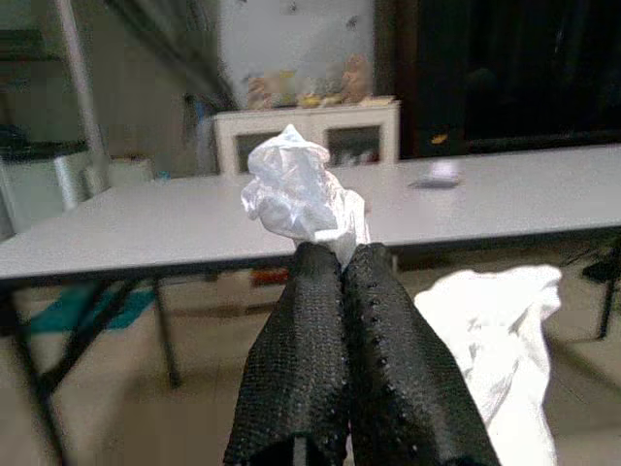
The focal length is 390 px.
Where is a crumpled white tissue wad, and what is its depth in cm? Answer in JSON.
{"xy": [296, 191], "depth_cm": 10.0}
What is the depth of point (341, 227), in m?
0.095
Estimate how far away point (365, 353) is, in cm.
6.2
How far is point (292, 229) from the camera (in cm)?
9.8
